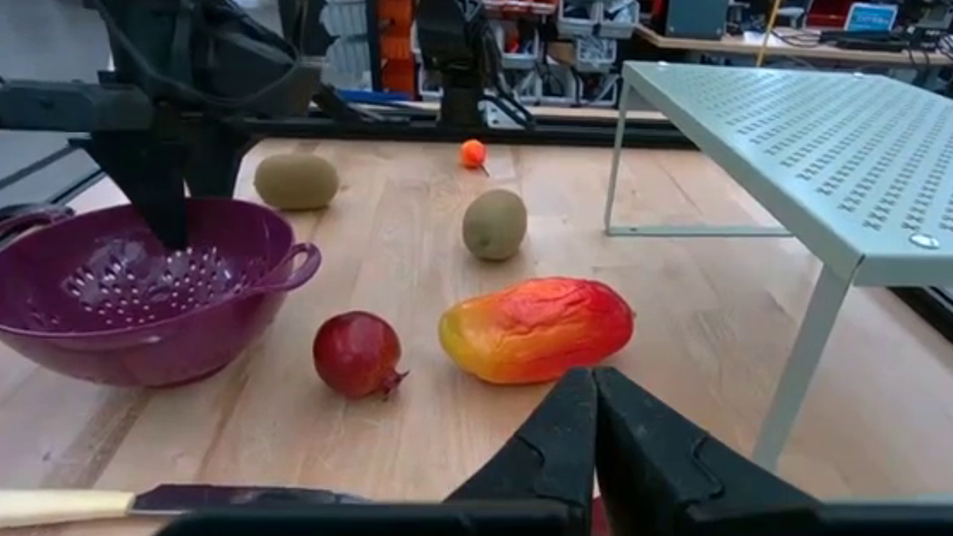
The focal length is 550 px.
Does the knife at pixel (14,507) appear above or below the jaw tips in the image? below
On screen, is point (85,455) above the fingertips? no
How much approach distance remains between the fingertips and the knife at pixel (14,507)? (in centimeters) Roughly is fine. 10 cm
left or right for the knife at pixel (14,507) left
